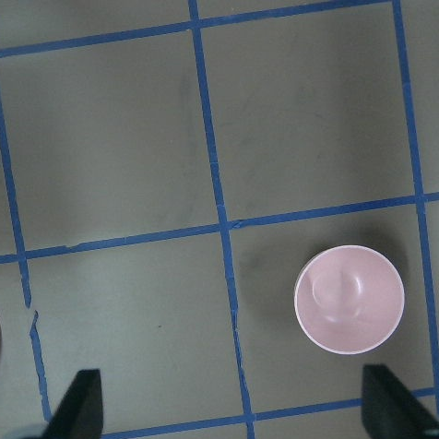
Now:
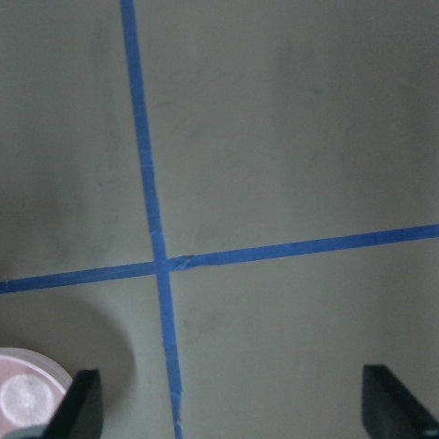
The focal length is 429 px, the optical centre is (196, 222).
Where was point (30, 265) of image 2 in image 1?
[140, 227]
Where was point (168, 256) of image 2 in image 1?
[228, 220]
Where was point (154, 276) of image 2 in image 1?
[219, 232]
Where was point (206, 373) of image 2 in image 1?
[252, 297]
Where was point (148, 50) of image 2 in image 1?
[215, 92]
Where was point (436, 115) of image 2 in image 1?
[394, 129]
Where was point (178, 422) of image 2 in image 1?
[236, 329]
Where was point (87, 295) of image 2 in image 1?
[176, 246]
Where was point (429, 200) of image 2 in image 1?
[392, 182]
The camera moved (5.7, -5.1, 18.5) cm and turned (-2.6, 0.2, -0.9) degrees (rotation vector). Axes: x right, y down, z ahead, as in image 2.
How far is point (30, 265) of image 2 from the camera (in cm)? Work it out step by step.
Same point in image 1: (140, 227)
Lens distortion: small
Corrected for the turn = (140, 227) rotated by (2.6, -0.2, 0.9) degrees = (139, 207)
Parallax in x = 139 - 30 = 109 px
Pixels from centre = 139 - 196 = -57 px
Depth = (focal length · move right - pixels from centre · move ahead) / parallax = (429 · 5.7 - (-57) · 18.5) / 109 = (2445.3 - (-1054.5)) / 109 = 3499.8 / 109 = 32.1 cm
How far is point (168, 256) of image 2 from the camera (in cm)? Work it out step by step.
Same point in image 1: (228, 220)
Lens distortion: small
Corrected for the turn = (228, 220) rotated by (2.6, -0.2, 0.9) degrees = (227, 201)
Parallax in x = 227 - 168 = 59 px
Pixels from centre = 227 - 196 = 31 px
Depth = (focal length · move right - pixels from centre · move ahead) / parallax = (429 · 5.7 - 31 · 18.5) / 59 = (2445.3 - 573.5) / 59 = 1871.8 / 59 = 31.7 cm
